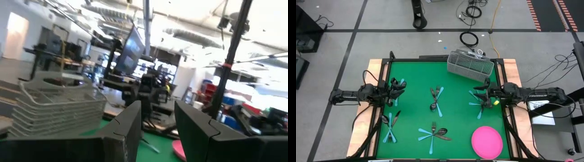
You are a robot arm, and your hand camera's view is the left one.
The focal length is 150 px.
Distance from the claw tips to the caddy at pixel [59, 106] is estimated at 40 centimetres.
